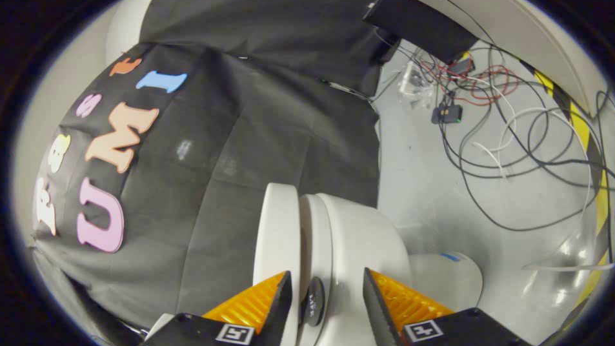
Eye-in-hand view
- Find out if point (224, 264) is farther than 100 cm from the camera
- No
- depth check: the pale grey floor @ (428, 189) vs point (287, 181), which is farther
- Point (287, 181)
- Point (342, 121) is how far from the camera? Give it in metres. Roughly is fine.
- 0.95 m
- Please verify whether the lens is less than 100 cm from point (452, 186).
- Yes
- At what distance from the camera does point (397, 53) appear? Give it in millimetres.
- 875 mm
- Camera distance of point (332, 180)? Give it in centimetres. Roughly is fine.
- 80 cm
